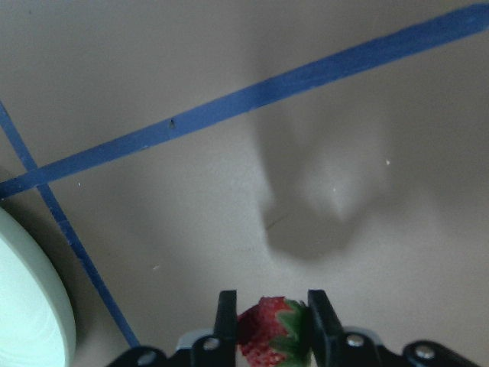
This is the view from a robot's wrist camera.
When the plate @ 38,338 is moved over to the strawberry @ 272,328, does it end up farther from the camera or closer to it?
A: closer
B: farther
A: closer
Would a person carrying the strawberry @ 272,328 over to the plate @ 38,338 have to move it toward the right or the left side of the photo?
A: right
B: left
B: left
